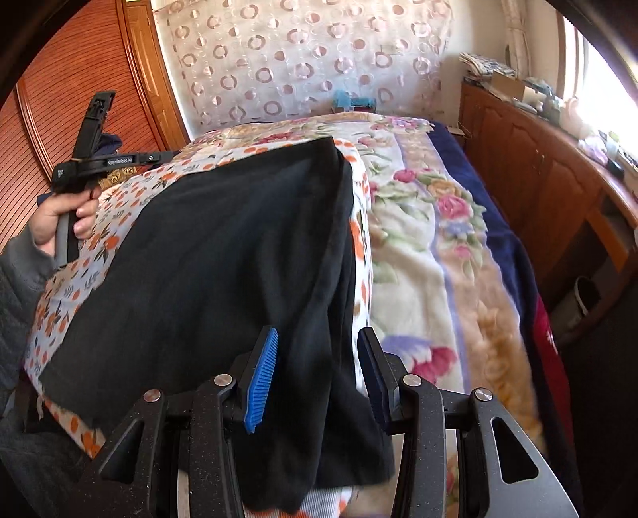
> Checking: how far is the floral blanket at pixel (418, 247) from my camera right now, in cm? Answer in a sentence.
From where the picture was taken, the floral blanket at pixel (418, 247) is about 53.4 centimetres away.
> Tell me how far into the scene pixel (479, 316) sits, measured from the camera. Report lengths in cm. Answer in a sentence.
Pixel (479, 316) is at a depth of 41.4 centimetres.
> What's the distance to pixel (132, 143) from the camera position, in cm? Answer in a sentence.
The distance from the camera to pixel (132, 143) is 87.8 centimetres.
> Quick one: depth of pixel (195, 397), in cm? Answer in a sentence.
The depth at pixel (195, 397) is 6.4 centimetres.
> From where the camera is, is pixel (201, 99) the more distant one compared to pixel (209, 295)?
Yes
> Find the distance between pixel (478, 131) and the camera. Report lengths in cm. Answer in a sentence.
The estimated depth of pixel (478, 131) from the camera is 124.1 centimetres.
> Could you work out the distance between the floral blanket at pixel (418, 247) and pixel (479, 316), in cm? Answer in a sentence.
A straight line from the floral blanket at pixel (418, 247) to pixel (479, 316) would be 21.0 centimetres long.
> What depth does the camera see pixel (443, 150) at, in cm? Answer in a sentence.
From the lens, pixel (443, 150) is about 84.6 centimetres away.
